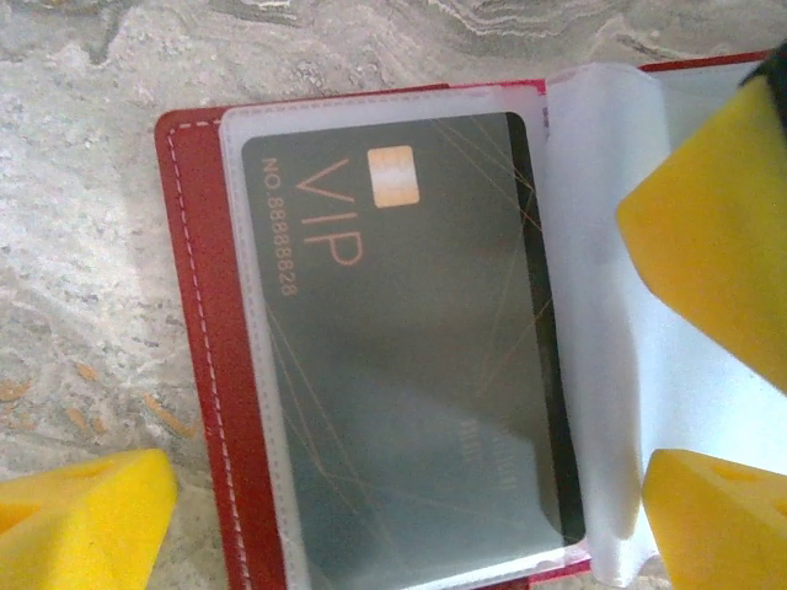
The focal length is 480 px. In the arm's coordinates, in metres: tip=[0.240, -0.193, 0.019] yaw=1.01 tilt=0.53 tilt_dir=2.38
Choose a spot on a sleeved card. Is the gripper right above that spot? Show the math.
Sleeved card: at (406, 357)
Where the gripper would land: (406, 477)
Error right in the picture ≈ 0.000 m
Error up in the picture ≈ 0.023 m
Picture right, in the arm's axes = (cos(yaw), sin(yaw)) = (cos(1.01), sin(1.01)) = (0.532, 0.847)
Picture up, in the arm's axes = (-sin(yaw), cos(yaw)) = (-0.847, 0.532)
Move = error right × picture right + error up × picture up = 0.000 × (0.532, 0.847) + 0.023 × (-0.847, 0.532) = (-0.019, 0.012) m
Target = tip + move = (0.240, -0.193) + (-0.019, 0.012) = (0.221, -0.181) m
Distance to move = √((-0.019)² + 0.012²) = 0.022 m
Lined up (within 0.02 m)? 0.022 ≥ 0.02, so no
